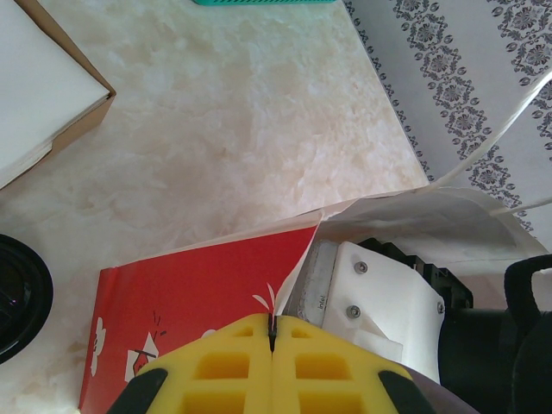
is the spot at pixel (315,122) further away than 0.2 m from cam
Yep.

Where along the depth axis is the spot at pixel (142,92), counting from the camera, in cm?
34.2 cm.

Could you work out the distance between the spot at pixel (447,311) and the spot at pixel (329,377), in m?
0.133 m.

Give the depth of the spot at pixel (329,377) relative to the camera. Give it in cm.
7.4 cm.

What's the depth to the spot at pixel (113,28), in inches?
13.2 in.

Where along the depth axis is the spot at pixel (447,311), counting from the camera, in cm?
17.8 cm.

